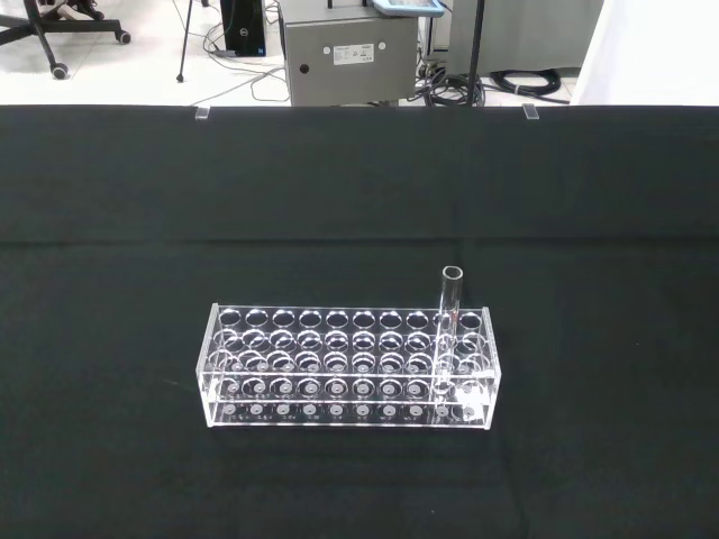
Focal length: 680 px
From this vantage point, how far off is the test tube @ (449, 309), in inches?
22.1
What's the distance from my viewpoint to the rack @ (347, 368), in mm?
600
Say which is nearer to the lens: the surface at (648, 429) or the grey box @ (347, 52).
surface at (648, 429)
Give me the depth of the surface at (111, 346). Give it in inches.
26.5
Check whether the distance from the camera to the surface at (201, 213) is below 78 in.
yes
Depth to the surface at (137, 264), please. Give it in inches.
30.1
